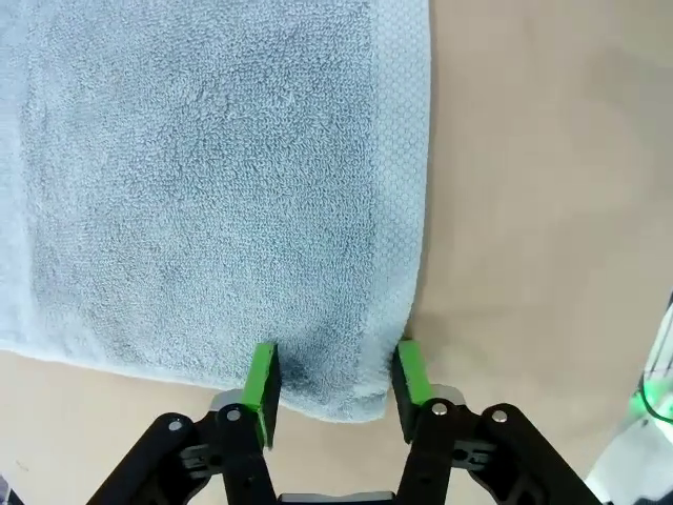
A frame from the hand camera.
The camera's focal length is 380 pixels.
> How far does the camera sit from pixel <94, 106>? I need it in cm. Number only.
12.6
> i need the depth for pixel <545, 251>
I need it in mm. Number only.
132
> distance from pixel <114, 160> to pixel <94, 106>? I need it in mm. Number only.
26
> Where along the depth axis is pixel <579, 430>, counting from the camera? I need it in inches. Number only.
6.4
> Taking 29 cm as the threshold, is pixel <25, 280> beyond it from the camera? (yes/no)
no
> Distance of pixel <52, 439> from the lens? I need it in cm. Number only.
21.6
